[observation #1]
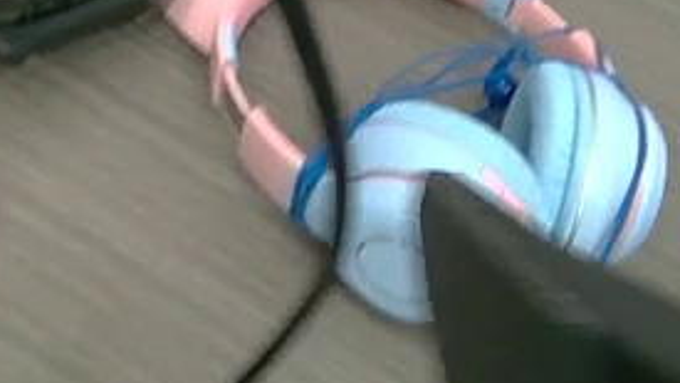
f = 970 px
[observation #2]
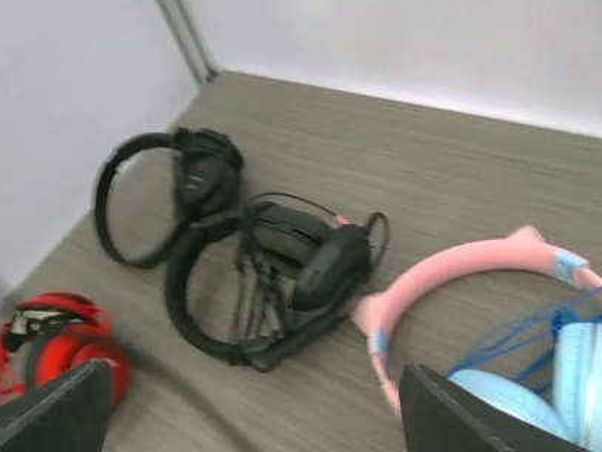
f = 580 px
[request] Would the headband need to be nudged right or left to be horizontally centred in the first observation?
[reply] right
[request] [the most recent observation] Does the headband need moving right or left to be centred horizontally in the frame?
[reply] left
